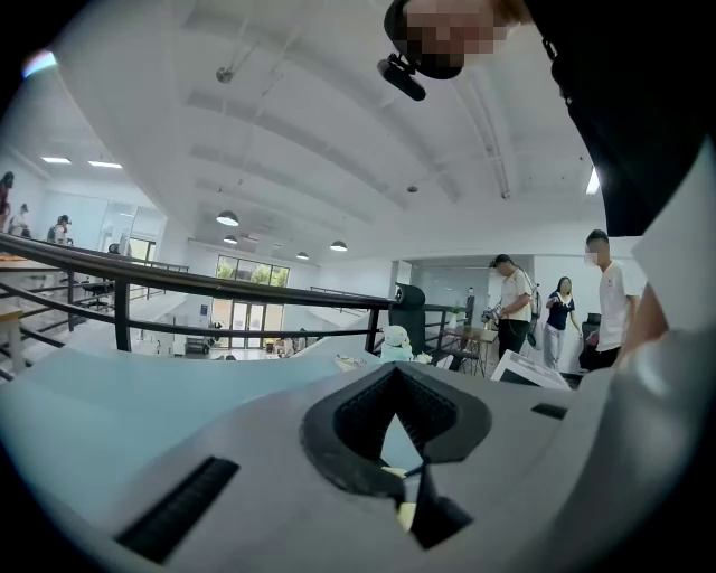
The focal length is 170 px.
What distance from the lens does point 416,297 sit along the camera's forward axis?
1142 mm

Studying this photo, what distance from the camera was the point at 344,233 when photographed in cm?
639.9

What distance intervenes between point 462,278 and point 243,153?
6.469m

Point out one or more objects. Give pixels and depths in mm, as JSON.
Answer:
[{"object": "black railing", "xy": [223, 290], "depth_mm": 607}]

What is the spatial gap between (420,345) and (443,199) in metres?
4.187

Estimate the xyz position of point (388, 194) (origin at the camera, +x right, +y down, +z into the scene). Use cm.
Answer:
(90.5, -230.3, 406.9)

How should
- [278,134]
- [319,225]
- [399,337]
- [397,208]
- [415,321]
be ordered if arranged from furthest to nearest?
[319,225]
[397,208]
[278,134]
[415,321]
[399,337]

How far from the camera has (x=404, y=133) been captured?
2.202 meters

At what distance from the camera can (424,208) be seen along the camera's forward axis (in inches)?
172.69

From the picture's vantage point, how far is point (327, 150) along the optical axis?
9.558 feet

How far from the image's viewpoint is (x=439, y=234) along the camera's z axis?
405.5 cm

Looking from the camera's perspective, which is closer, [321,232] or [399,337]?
[399,337]

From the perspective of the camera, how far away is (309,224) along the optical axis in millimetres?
5774

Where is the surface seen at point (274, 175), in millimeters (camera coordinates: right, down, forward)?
(-1963, -2637, 3514)

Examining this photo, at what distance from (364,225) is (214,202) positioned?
5131mm

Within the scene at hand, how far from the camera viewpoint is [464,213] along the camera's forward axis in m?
3.573

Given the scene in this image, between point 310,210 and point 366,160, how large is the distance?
262.5 centimetres

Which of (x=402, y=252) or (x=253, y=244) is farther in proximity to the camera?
(x=253, y=244)
